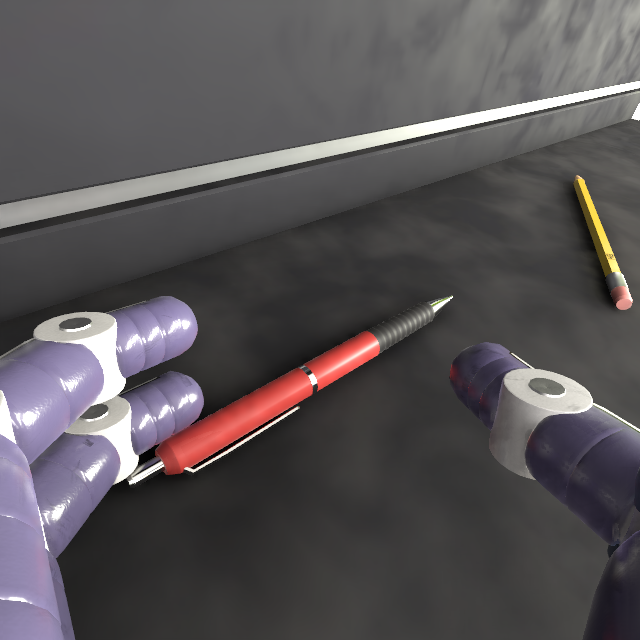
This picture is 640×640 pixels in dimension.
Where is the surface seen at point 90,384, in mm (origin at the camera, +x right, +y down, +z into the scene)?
(-46, 13, 90)

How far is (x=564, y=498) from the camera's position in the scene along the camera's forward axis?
0.09m

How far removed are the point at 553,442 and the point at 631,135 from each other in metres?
0.52

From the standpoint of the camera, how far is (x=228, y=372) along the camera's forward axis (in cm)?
15.4

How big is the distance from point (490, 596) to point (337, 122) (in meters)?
0.20

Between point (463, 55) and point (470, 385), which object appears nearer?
point (470, 385)

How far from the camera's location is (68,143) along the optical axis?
148 millimetres

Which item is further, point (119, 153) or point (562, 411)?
point (119, 153)

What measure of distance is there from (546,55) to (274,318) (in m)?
0.30

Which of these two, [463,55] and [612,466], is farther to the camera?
[463,55]

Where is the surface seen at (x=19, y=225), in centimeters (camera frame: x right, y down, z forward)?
(-10.5, -3.3, 15.8)

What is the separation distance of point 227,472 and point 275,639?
0.04 metres

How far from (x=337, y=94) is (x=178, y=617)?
0.21m

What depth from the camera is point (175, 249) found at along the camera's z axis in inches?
7.80

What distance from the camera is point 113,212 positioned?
172 millimetres

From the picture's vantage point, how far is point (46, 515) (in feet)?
0.27

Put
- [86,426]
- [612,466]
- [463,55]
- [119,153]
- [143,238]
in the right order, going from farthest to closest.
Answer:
[463,55] → [143,238] → [119,153] → [86,426] → [612,466]

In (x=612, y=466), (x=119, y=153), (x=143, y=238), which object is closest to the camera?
(x=612, y=466)

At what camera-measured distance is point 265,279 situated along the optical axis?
0.654 ft

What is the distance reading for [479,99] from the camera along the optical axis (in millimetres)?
297

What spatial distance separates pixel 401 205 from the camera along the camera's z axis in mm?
275

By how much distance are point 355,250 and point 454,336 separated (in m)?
0.07

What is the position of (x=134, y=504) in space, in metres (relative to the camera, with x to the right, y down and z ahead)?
(-0.047, 0.047, 0.115)
